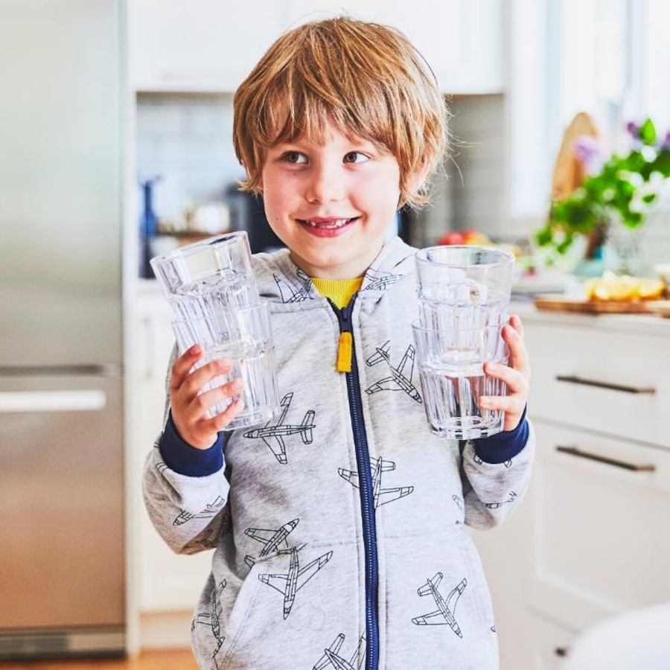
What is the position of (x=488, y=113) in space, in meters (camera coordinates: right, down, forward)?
(0.49, -0.70, 3.42)

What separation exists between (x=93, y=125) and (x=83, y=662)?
1.41 meters

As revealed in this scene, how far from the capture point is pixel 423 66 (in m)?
1.12

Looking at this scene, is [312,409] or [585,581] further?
[585,581]

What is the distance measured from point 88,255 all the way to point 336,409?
6.06 feet

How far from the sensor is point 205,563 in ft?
9.63

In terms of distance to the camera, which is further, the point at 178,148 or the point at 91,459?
the point at 178,148

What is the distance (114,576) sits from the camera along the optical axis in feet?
9.35

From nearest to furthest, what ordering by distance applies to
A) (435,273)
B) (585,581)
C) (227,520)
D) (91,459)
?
(435,273) → (227,520) → (585,581) → (91,459)

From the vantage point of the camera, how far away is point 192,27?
121 inches

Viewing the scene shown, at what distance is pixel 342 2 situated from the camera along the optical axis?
10.3 feet

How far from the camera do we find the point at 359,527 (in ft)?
3.42

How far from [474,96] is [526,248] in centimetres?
60

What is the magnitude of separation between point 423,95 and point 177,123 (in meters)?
2.47

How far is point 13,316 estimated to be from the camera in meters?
2.77

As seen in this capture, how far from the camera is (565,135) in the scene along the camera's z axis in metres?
2.85

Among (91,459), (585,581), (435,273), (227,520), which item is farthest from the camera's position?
(91,459)

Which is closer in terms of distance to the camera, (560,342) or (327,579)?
(327,579)

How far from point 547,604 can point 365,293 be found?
47.3 inches

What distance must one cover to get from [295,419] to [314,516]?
10 centimetres

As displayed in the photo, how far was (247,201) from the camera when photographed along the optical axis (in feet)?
11.1

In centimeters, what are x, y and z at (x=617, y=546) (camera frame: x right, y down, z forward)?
(51, 38, 194)

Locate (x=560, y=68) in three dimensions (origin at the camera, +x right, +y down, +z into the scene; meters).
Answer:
(0.67, -0.79, 3.21)
